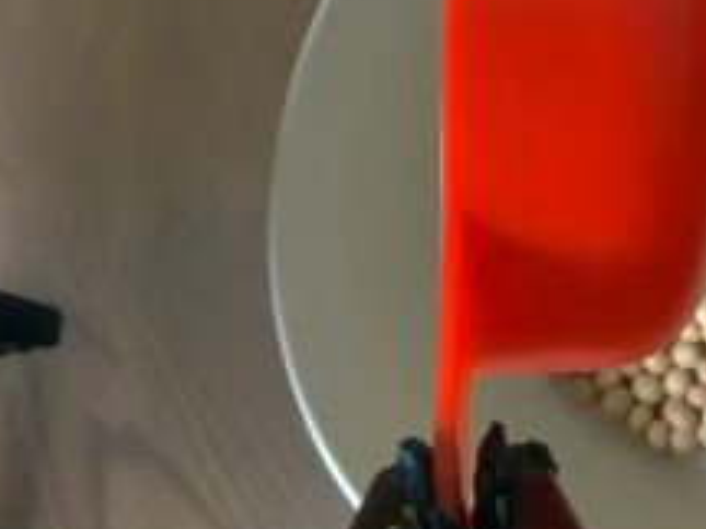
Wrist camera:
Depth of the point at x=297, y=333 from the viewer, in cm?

24.0

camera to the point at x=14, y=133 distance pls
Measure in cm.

57.2

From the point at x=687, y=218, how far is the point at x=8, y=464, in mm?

484

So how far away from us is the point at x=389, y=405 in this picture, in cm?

23.9

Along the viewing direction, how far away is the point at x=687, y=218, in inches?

3.8

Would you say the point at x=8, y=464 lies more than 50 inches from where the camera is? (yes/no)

No.

